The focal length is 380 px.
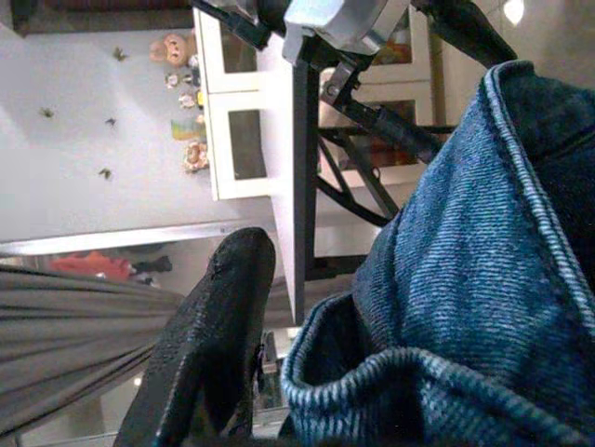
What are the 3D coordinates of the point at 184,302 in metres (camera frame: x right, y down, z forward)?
(-0.023, 0.016, 0.075)

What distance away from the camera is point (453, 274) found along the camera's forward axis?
7.7 cm

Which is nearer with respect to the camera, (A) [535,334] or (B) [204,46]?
(A) [535,334]

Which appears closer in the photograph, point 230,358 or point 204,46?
point 230,358

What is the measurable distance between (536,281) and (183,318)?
6.3 centimetres

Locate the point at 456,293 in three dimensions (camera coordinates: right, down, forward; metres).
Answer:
(0.031, 0.014, 0.073)

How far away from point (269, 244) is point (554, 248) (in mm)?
60

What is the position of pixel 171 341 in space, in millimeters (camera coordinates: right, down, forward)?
(-22, 20, 64)

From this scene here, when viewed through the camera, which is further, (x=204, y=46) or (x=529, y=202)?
(x=204, y=46)

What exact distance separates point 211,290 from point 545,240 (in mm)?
61

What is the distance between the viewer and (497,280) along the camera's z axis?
70 millimetres

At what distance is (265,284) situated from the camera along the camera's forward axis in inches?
3.34

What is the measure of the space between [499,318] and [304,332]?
0.038m

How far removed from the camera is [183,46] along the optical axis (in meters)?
1.163

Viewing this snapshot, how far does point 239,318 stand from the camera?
0.220 feet

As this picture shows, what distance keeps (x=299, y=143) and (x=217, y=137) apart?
650 mm

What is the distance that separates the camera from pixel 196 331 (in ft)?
0.201

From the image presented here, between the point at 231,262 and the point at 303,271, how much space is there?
535 mm

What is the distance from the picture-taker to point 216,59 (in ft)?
3.231

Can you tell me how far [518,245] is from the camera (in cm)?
7.0

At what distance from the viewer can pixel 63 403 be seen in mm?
1144
